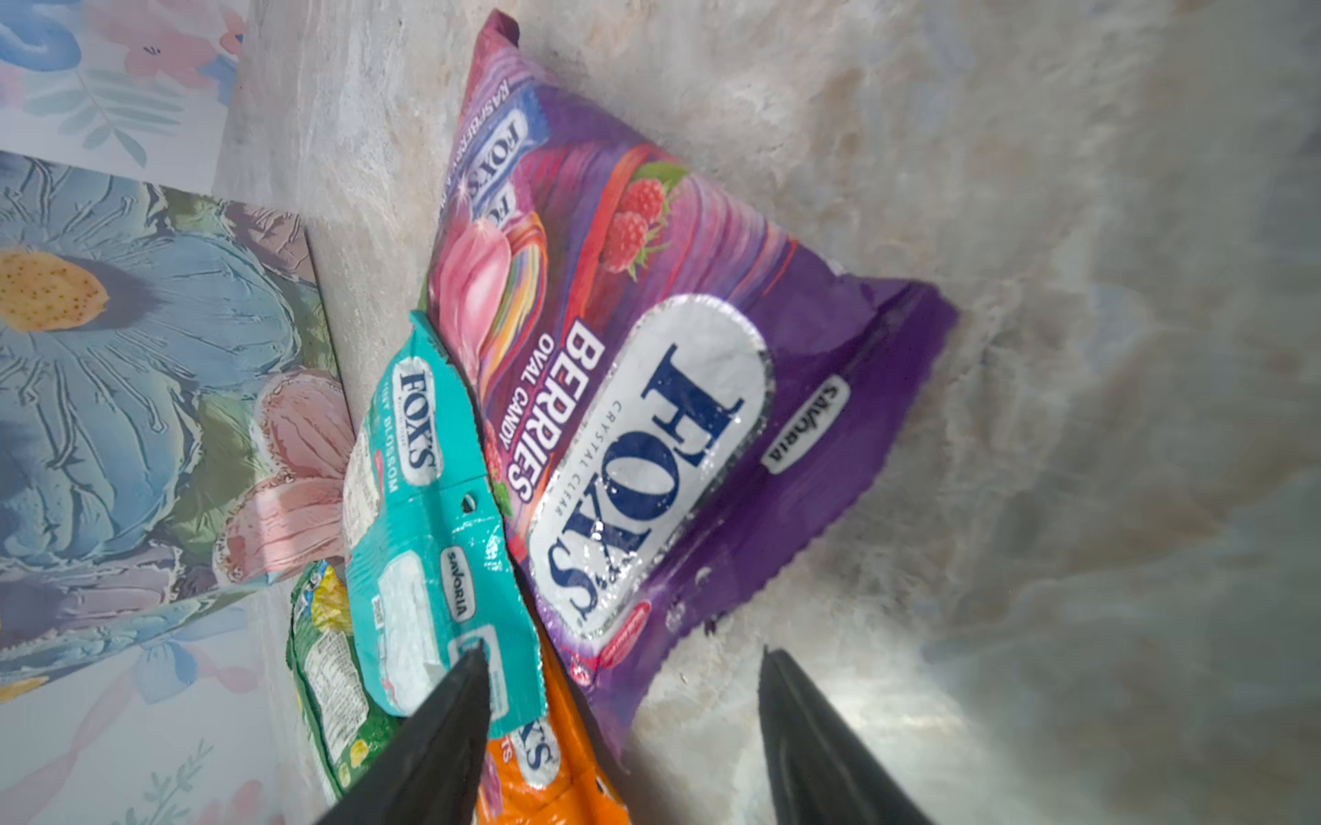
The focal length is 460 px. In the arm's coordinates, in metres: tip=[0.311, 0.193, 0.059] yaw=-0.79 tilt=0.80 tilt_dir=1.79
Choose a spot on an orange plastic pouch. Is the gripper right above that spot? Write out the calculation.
Orange plastic pouch: pixel (543, 780)
Spot straight below the gripper: (653, 652)
Error right in the image ≈ -0.056 m
Error up in the image ≈ -0.070 m
Image right, in the arm's axes = (cos(yaw), sin(yaw)) = (cos(-0.79), sin(-0.79)) = (0.704, -0.710)
Image up, in the arm's axes = (-sin(yaw), cos(yaw)) = (0.710, 0.704)
Move = error right × image right + error up × image up = -0.056 × (0.704, -0.710) + (-0.070) × (0.710, 0.704) = (-0.089, -0.010) m
New position = tip + move = (0.311, 0.193) + (-0.089, -0.010) = (0.222, 0.183) m
Length of the move = √((-0.089)² + (-0.010)²) = 0.090 m
Lined up (within 0.02 m)? 0.090 ≥ 0.02, so no
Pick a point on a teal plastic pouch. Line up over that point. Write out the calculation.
Teal plastic pouch: pixel (428, 571)
Spot straight below the gripper: (653, 652)
Error right in the image ≈ -0.080 m
Error up in the image ≈ 0.000 m
Image right, in the arm's axes = (cos(yaw), sin(yaw)) = (cos(-0.79), sin(-0.79)) = (0.704, -0.710)
Image up, in the arm's axes = (-sin(yaw), cos(yaw)) = (0.710, 0.704)
Move = error right × image right + error up × image up = -0.080 × (0.704, -0.710) + 0.000 × (0.710, 0.704) = (-0.056, 0.057) m
New position = tip + move = (0.311, 0.193) + (-0.056, 0.057) = (0.255, 0.250) m
Length of the move = √((-0.056)² + 0.057²) = 0.080 m
Lined up before the move (within 0.02 m)? 0.080 ≥ 0.02, so no
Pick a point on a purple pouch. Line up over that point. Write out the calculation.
Purple pouch: pixel (694, 379)
Spot straight below the gripper: (653, 652)
Error right in the image ≈ 0.012 m
Error up in the image ≈ 0.057 m
Image right, in the arm's axes = (cos(yaw), sin(yaw)) = (cos(-0.79), sin(-0.79)) = (0.704, -0.710)
Image up, in the arm's axes = (-sin(yaw), cos(yaw)) = (0.710, 0.704)
Move = error right × image right + error up × image up = 0.012 × (0.704, -0.710) + 0.057 × (0.710, 0.704) = (0.049, 0.032) m
New position = tip + move = (0.311, 0.193) + (0.049, 0.032) = (0.360, 0.225) m
Length of the move = √(0.049² + 0.032²) = 0.059 m
Lined up before the move (within 0.02 m)? 0.059 ≥ 0.02, so no
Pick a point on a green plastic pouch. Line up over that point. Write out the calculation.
Green plastic pouch: pixel (351, 726)
Spot straight below the gripper: (653, 652)
Error right in the image ≈ -0.219 m
Error up in the image ≈ -0.125 m
Image right, in the arm's axes = (cos(yaw), sin(yaw)) = (cos(-0.79), sin(-0.79)) = (0.704, -0.710)
Image up, in the arm's axes = (-sin(yaw), cos(yaw)) = (0.710, 0.704)
Move = error right × image right + error up × image up = -0.219 × (0.704, -0.710) + (-0.125) × (0.710, 0.704) = (-0.243, 0.067) m
New position = tip + move = (0.311, 0.193) + (-0.243, 0.067) = (0.068, 0.260) m
Length of the move = √((-0.243)² + 0.067²) = 0.252 m
Lined up before the move (within 0.02 m)? 0.252 ≥ 0.02, so no
